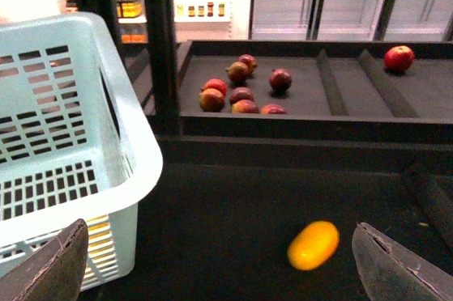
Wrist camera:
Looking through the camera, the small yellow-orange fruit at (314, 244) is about fifty-three centimetres away.
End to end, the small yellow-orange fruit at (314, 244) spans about eleven centimetres.
